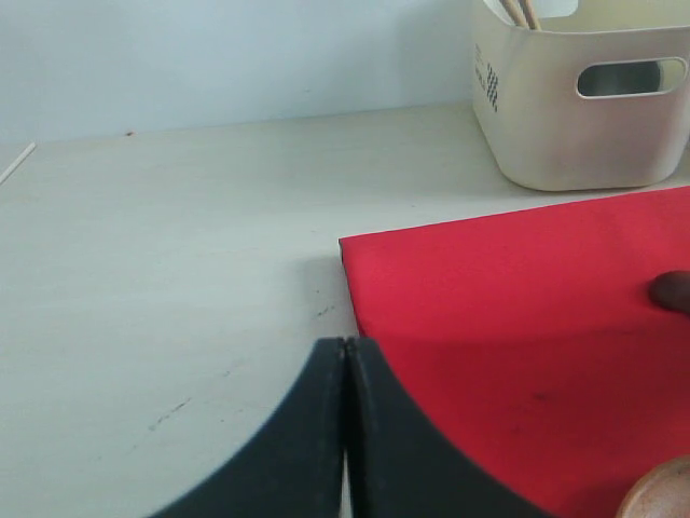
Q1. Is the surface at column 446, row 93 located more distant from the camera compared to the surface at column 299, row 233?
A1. yes

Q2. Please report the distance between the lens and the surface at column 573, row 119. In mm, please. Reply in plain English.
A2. The surface at column 573, row 119 sits about 432 mm away.

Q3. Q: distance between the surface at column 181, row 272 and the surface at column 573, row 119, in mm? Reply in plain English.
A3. 340 mm

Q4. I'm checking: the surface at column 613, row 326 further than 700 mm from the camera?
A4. no

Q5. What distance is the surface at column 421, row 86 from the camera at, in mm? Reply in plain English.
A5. Looks like 653 mm.

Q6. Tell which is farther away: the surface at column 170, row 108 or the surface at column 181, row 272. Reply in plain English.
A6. The surface at column 170, row 108 is the more distant one.

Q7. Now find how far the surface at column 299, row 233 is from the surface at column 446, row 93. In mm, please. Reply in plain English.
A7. Somewhere around 311 mm.

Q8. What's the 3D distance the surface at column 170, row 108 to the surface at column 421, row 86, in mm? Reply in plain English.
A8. approx 308 mm

